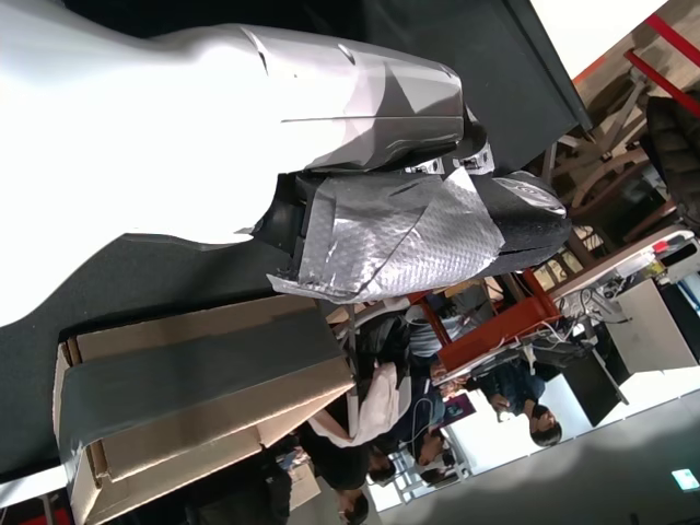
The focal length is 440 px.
the box located at column 198, row 383 z-depth	0.3 meters
